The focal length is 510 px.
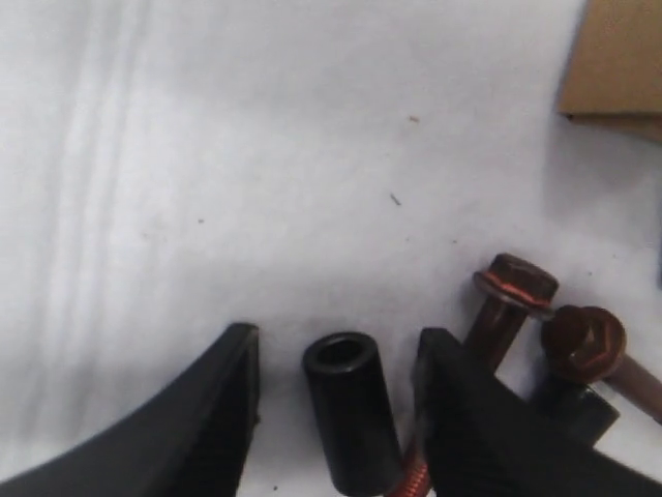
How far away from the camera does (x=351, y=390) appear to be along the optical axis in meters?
0.112

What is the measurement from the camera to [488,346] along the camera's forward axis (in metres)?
0.122

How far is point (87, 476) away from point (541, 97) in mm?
116

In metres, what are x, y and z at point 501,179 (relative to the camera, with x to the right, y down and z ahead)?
(0.041, -0.011, 0.125)

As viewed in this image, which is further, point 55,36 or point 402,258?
point 402,258

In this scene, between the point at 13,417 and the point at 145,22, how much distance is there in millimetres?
89

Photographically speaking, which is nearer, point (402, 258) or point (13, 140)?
point (13, 140)

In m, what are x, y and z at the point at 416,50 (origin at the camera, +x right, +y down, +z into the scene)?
(0.019, -0.039, 0.113)

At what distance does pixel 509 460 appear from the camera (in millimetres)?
68

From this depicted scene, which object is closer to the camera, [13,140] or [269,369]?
[13,140]

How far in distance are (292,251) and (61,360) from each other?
0.055 m

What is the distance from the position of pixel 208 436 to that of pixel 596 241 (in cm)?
10.8

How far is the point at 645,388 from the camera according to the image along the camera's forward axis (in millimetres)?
137

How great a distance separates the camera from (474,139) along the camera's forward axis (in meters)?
0.121

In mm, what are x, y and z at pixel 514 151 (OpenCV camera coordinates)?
(44, -18, 124)

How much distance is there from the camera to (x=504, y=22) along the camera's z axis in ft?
0.380

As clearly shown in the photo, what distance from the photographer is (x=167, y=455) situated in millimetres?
67

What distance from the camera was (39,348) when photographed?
11.1cm

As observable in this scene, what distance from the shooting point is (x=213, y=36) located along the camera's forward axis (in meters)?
0.104

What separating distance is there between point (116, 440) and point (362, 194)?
71 millimetres
